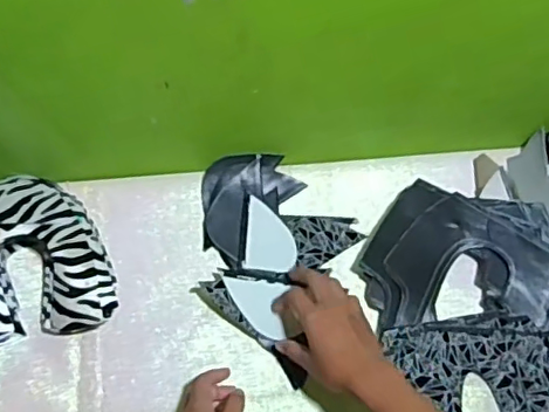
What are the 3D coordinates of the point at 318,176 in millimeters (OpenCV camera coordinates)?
(54, -36, 805)

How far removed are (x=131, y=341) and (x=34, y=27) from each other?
0.339 metres

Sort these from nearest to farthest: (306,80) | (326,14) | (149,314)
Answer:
1. (326,14)
2. (306,80)
3. (149,314)

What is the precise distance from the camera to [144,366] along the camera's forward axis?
70.8cm

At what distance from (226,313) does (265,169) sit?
0.183 metres

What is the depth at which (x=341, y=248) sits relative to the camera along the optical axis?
759 mm

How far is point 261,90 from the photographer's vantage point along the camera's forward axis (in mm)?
680

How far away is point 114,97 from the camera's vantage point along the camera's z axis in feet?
2.212

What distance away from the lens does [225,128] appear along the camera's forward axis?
732 millimetres

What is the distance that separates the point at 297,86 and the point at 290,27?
86 millimetres

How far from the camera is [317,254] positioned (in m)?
0.755

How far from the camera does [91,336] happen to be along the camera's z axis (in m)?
0.723

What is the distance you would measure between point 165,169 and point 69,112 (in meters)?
0.135

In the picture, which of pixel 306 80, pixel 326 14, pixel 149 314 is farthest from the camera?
pixel 149 314

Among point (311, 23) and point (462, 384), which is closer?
point (311, 23)

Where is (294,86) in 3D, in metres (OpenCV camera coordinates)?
(0.020, -0.122, 0.674)

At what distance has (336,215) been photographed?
31.40 inches

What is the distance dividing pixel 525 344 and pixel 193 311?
36.1 cm

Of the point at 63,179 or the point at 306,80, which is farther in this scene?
the point at 63,179

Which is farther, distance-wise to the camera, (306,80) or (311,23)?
(306,80)

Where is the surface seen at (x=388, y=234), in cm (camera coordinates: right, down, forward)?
(13.0, 3.3, 75.5)

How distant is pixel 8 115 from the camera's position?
694 mm

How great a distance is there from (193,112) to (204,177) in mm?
115
